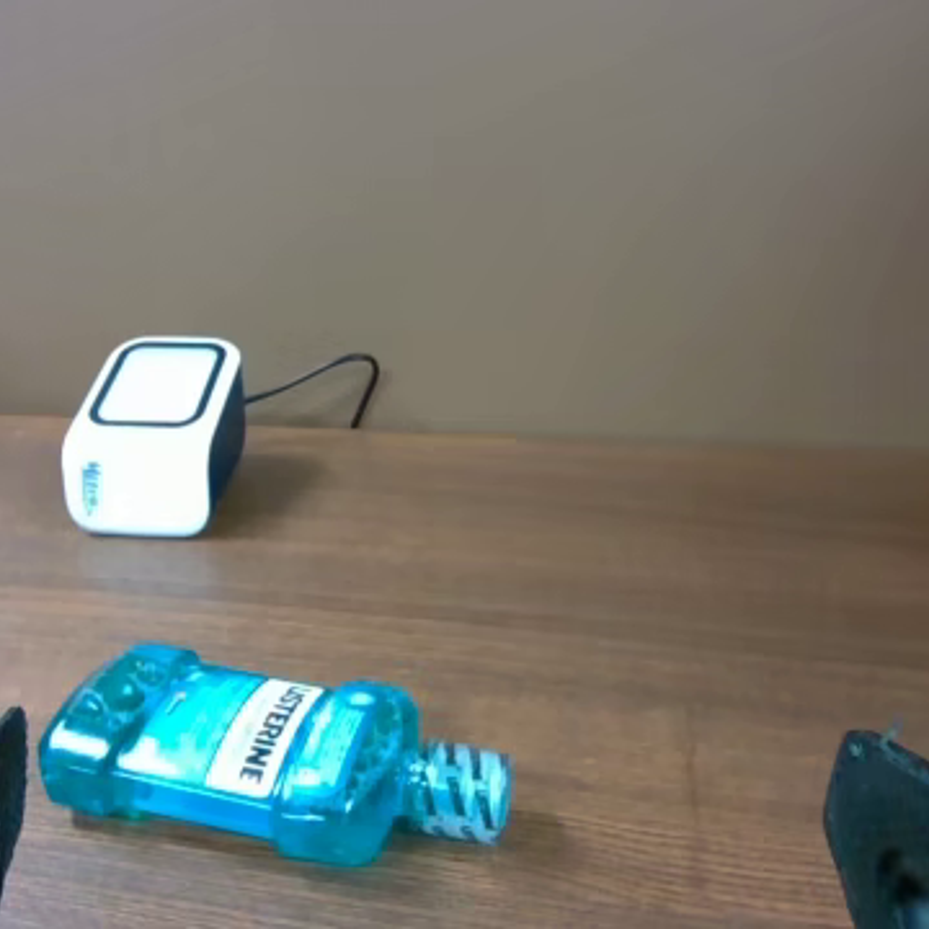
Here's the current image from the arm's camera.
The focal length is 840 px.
**Question:** If this image were rotated 180 degrees, which side of the blue bottle @ (287,762) would the gripper be on, left or right?
**Answer:** Left

**Question:** From the camera's view, to sweep the blue bottle @ (287,762) away from the gripper, do you sweep to the right?
**Answer:** No

**Question:** With y growing downward, would a filter keeping objects whose y is smaller than the y of the white barcode scanner keep the blue bottle @ (287,762)?
**Answer:** No

**Question:** If the gripper ignored the item closer to the image's top edge, which of the blue bottle @ (287,762) or the white barcode scanner would it pick?
**Answer:** The blue bottle

